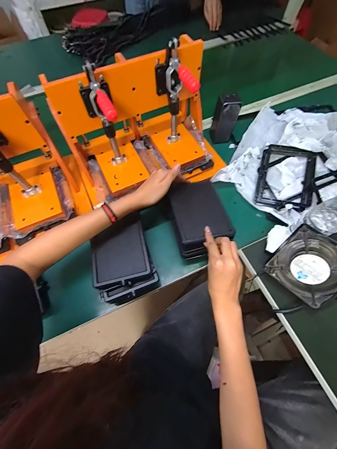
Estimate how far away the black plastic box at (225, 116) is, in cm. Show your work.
Endpoints: (228, 94), (222, 143)
Physical span: about 14.4 cm
Span in pixels = sqrt((228 - 222)^2 + (143 - 94)^2) = 49 px
Focal length: about 200 px
Depth = focal length * physical span / span in pixels = 200 * 14.4 / 49 = 58.8 cm
